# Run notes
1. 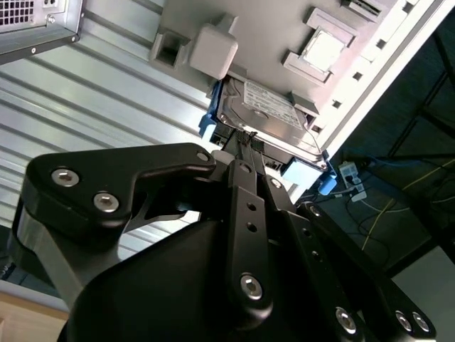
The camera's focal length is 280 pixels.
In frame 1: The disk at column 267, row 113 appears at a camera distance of 0.25 m.
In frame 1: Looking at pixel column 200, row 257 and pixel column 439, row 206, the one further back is pixel column 439, row 206.
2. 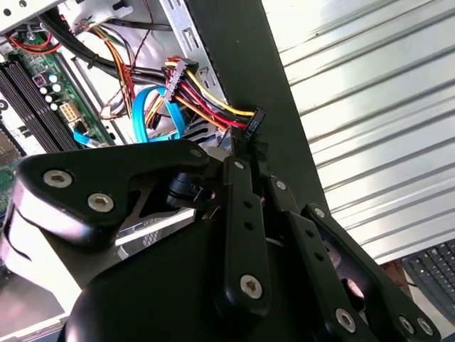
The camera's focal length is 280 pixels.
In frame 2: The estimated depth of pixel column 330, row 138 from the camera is 0.36 m.
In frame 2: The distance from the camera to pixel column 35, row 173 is 0.07 m.
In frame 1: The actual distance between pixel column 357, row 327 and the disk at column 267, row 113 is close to 0.21 m.
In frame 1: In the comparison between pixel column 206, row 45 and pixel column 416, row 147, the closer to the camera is pixel column 206, row 45.
